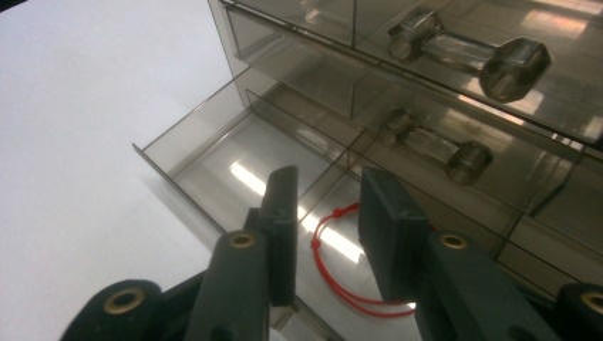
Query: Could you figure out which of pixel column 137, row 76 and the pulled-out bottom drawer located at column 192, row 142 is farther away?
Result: pixel column 137, row 76
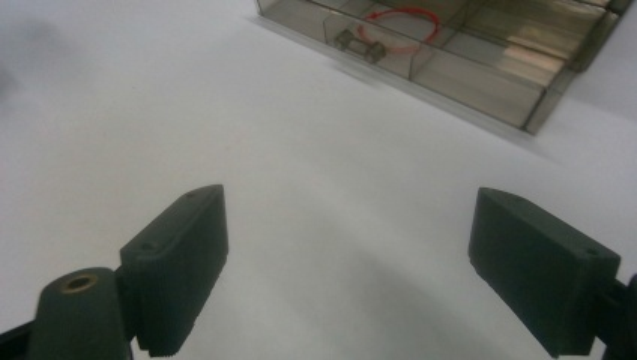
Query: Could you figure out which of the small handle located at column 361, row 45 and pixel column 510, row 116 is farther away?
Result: the small handle located at column 361, row 45
